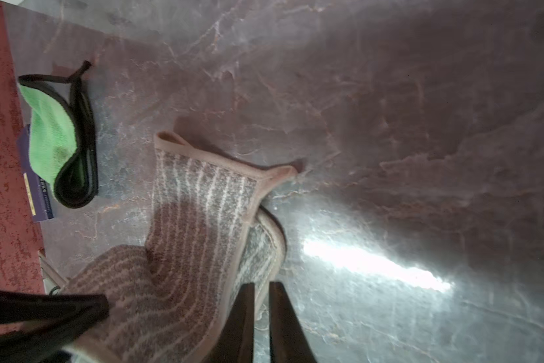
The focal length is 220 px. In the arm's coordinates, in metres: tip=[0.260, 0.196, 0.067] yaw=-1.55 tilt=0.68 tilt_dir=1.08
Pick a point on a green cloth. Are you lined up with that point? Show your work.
Green cloth: at (49, 136)
Spot straight below the gripper: (312, 243)
Offset right in the picture ~ -0.390 m
Offset up in the picture ~ 0.058 m
Picture right, in the arm's axes = (cos(yaw), sin(yaw)) = (cos(-1.55), sin(-1.55)) = (0.021, -1.000)
Picture up, in the arm's axes = (-sin(yaw), cos(yaw)) = (1.000, 0.021)
Move = offset right * picture right + offset up * picture up = -0.390 * (0.021, -1.000) + 0.058 * (1.000, 0.021) = (0.050, 0.391) m
New position = tip + move = (0.260, 0.196) + (0.050, 0.391) = (0.310, 0.587) m
Distance to move = sqrt(0.050**2 + 0.391**2) = 0.394 m
Lined up (within 0.02 m)? 0.394 >= 0.02, so no
